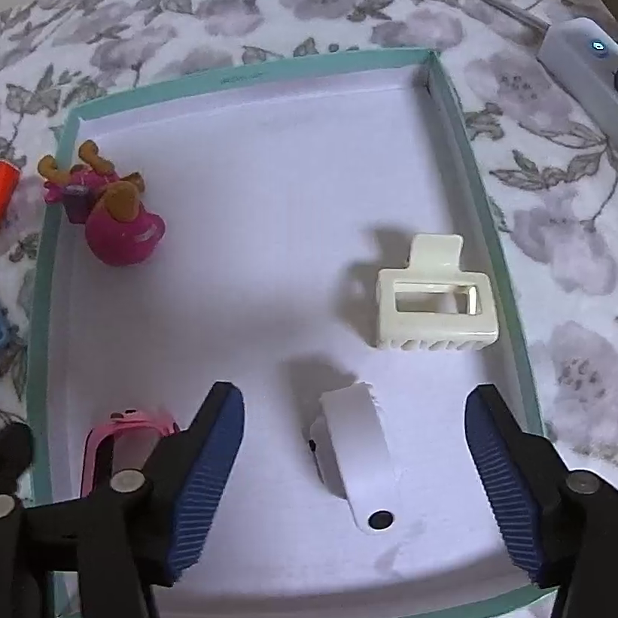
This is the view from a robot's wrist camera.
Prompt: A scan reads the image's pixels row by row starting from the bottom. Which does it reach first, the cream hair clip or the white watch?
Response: the white watch

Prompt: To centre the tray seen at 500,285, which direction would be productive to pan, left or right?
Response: right

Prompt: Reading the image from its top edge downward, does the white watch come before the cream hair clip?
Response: no

